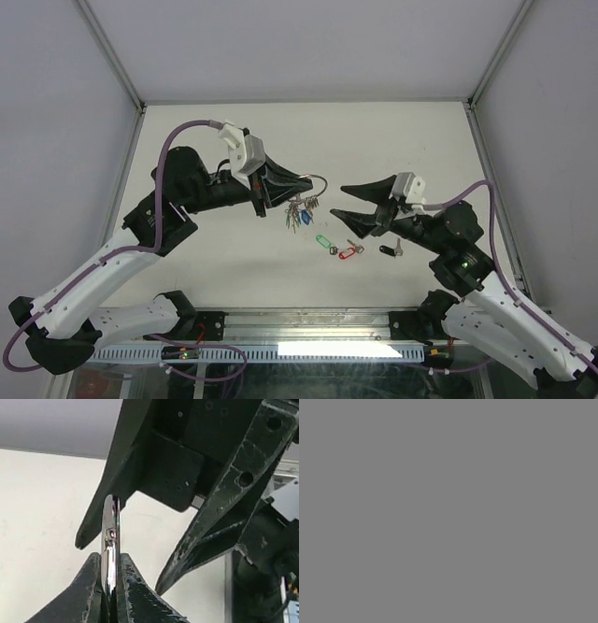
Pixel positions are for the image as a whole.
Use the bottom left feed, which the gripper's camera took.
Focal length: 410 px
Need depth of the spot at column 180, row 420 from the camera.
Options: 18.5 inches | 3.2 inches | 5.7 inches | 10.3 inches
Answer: 10.3 inches
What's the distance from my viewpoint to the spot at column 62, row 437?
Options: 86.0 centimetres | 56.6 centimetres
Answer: 86.0 centimetres
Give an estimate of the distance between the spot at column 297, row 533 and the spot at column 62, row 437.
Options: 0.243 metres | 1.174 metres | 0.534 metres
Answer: 0.534 metres
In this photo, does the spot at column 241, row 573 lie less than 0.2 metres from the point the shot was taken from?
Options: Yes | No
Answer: No
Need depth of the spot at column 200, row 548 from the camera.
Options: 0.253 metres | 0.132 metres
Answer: 0.253 metres
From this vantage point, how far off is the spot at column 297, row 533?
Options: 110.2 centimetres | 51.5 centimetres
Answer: 51.5 centimetres
